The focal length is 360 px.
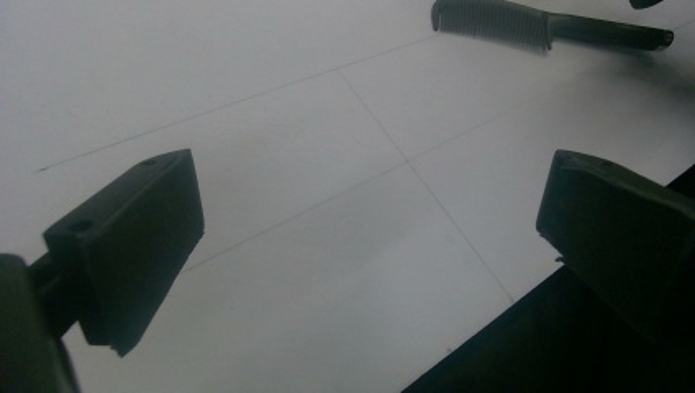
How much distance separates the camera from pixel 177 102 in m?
0.232

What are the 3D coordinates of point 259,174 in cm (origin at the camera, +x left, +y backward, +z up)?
(5.4, -21.7, 1.4)

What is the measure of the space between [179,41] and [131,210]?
0.239 meters

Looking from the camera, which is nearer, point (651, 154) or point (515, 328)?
point (515, 328)

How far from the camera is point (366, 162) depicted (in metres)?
0.233

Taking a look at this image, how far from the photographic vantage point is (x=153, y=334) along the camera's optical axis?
6.63 inches

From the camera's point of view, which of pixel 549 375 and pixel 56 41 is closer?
pixel 549 375

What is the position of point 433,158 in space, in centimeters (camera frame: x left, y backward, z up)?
(-5.9, -24.3, 2.7)

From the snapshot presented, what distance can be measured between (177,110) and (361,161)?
0.404ft

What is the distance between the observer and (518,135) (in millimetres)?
265

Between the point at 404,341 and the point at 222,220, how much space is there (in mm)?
119

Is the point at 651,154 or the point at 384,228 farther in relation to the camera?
the point at 651,154

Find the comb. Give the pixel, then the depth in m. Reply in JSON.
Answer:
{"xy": [543, 25], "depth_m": 0.310}

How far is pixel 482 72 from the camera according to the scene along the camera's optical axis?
0.290m

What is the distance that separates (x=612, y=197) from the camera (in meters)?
0.075

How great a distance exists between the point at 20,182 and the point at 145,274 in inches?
7.36

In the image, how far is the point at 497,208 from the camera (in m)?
0.233

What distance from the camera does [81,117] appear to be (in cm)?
21.6

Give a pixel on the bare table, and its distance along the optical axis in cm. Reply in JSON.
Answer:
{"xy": [271, 148], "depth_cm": 22.7}
